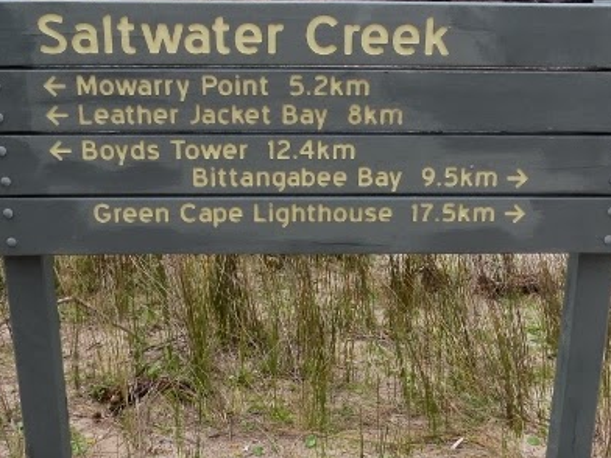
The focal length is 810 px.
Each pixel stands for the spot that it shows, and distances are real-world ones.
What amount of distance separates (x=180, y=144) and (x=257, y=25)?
41 cm

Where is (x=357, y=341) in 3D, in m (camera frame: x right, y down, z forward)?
(0.24, 0.51, 3.71)

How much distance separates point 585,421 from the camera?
8.78 ft

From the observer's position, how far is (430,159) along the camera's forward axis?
237cm

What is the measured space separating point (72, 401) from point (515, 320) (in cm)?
201

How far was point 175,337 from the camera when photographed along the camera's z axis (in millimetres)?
3608

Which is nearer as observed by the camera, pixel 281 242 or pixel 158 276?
pixel 281 242

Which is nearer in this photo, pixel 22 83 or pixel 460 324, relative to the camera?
pixel 22 83

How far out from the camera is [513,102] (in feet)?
7.61

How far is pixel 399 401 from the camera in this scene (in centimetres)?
327

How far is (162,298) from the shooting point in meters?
3.85

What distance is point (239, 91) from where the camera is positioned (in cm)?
229

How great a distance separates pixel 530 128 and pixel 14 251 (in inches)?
61.3

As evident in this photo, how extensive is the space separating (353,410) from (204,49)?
5.24 ft

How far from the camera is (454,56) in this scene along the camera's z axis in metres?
2.28

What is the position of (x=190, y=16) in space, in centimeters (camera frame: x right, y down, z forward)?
(-32, -59, 222)

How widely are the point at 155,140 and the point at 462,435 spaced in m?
1.59

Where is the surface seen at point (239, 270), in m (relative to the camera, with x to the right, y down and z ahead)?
(-0.31, 0.19, 3.80)

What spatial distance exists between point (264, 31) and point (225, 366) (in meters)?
1.67

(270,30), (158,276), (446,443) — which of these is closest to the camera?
(270,30)

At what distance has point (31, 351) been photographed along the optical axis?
258 centimetres

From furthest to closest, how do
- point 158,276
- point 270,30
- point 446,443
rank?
point 158,276 → point 446,443 → point 270,30

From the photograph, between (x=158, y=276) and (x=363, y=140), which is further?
(x=158, y=276)
